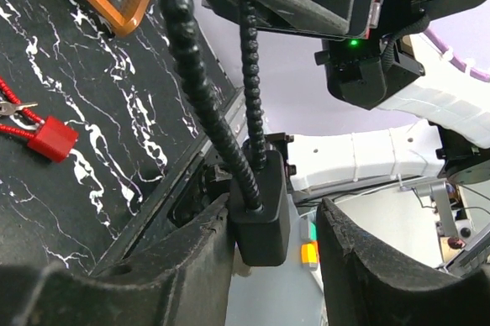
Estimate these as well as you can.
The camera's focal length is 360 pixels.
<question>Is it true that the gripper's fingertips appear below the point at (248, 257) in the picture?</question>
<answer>no</answer>
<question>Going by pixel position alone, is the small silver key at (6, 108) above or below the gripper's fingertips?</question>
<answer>above</answer>
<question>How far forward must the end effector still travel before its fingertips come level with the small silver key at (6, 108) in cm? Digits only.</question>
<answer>15.0</answer>
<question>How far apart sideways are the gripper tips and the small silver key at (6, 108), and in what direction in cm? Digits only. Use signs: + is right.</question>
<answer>-23.8</answer>
